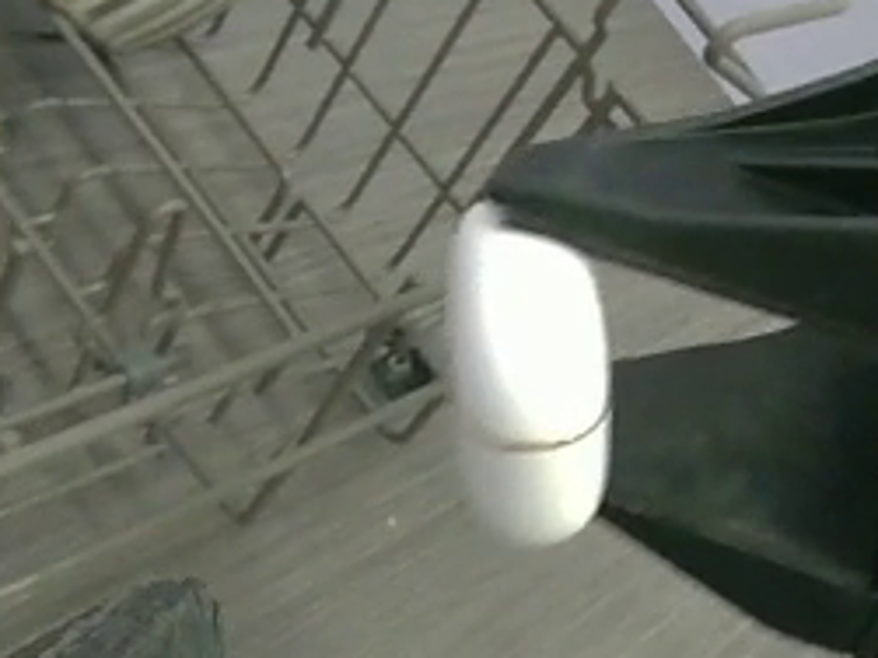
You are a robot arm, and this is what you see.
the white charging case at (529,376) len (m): 0.046
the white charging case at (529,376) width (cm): 2.3
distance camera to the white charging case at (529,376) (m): 0.192
